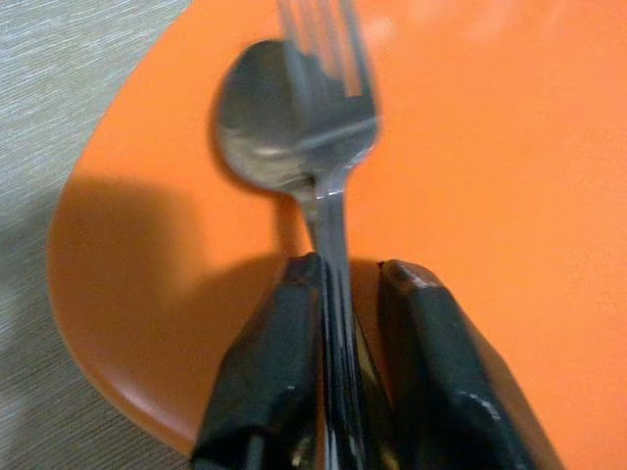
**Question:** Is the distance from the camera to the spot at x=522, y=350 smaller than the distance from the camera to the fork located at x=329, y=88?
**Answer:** Yes.

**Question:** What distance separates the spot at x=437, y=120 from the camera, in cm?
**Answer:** 12.1 cm.

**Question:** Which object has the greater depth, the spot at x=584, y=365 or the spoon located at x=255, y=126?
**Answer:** The spoon located at x=255, y=126.

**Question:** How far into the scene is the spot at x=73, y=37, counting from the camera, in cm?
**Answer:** 17.0 cm.

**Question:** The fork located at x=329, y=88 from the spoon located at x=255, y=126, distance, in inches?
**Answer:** 1.0 in.

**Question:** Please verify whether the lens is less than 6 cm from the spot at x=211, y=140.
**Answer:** No.

